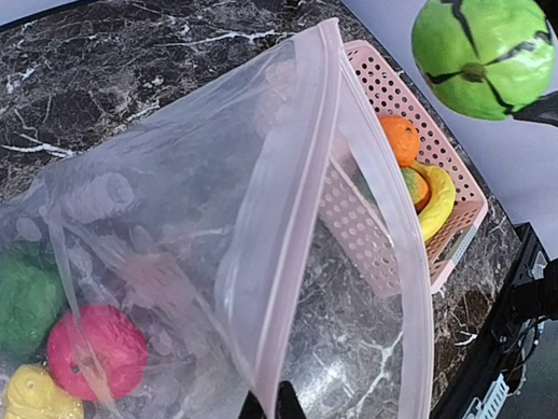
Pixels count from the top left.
What depth would a depth sensor at the camera report for the yellow pepper at <35, 413>? [inches] Roughly is fine. Leave out the unit.
8
Can you tell how far the red apple at <97, 351> is from the camera? [inches] Roughly is fine. Leave out the unit.
10
How far does pixel <12, 126> lie from the point of view of this shot? [inches] Roughly is fine. Leave out the unit.
12
How far does the camera sit from pixel <5, 302>? [inches] Roughly is fine. Leave out the unit.
9
